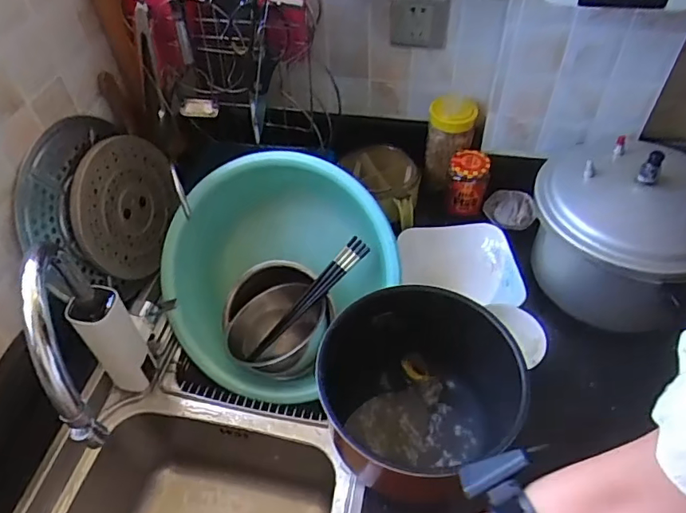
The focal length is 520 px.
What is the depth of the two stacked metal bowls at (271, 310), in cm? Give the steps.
Edge pixels: (277, 262), (277, 379)
True span ~ 18.8 cm
Span in the image = 379 - 262 = 117 px
Depth = focal length * true span / span in the image = 520 * 18.8 / 117 = 83.6 cm
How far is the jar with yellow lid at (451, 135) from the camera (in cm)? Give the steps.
Edge pixels: (457, 95), (438, 188)
True span ~ 17.2 cm
Span in the image = sqrt((457 - 438)**2 + (188 - 95)**2) = 95 px
Depth = focal length * true span / span in the image = 520 * 17.2 / 95 = 94.1 cm
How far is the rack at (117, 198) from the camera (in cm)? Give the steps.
Edge pixels: (123, 134), (123, 279)
True span ~ 23.0 cm
Span in the image = 279 - 134 = 145 px
Depth = focal length * true span / span in the image = 520 * 23.0 / 145 = 82.5 cm
